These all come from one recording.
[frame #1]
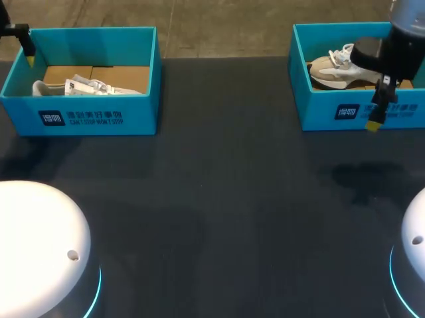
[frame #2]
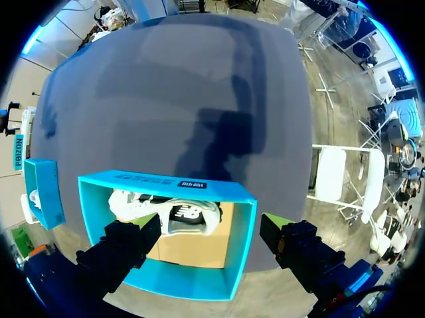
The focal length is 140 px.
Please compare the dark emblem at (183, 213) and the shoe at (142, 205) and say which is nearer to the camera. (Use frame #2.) The closer one is the shoe.
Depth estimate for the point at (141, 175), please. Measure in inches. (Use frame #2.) The depth is 12.4 in.
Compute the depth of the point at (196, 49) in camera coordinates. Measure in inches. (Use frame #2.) 13.0 in or so.
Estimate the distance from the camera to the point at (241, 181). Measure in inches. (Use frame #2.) Depth: 13.8 in.
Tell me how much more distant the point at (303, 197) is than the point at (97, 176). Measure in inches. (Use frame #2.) My estimate is 4.5 in.
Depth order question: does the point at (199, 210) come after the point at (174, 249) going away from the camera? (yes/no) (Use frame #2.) no
